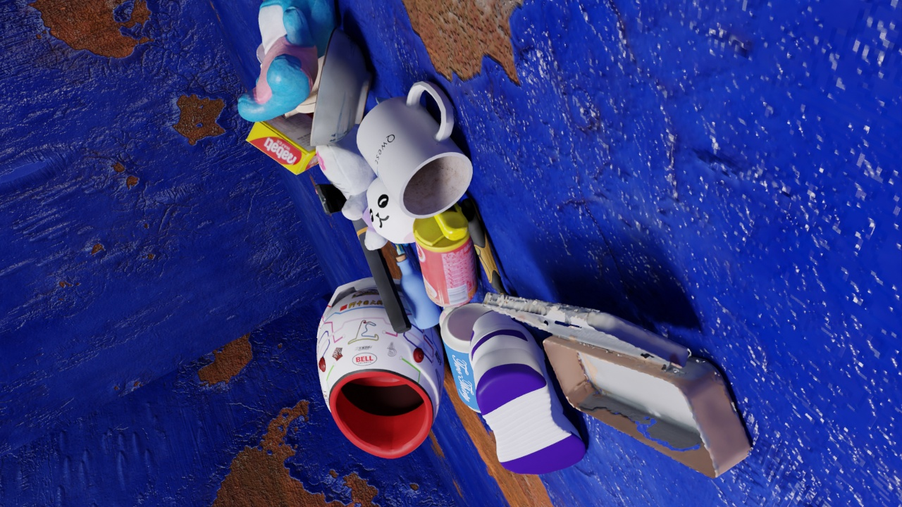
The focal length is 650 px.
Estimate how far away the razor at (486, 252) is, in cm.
70.1
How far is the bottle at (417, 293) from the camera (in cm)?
109.1
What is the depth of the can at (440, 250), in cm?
76.0
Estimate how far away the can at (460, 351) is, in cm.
82.0
